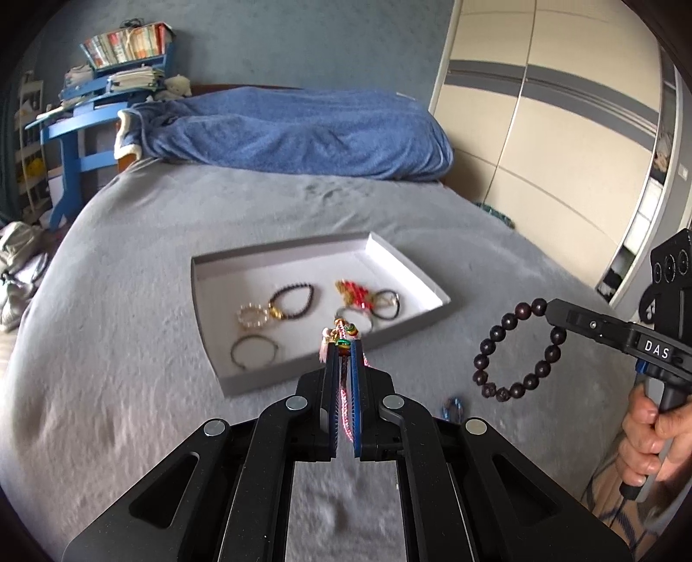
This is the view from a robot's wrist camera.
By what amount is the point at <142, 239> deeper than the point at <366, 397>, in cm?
28.2

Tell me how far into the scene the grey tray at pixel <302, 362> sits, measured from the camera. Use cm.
22.7

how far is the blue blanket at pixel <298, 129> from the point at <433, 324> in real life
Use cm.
87.6

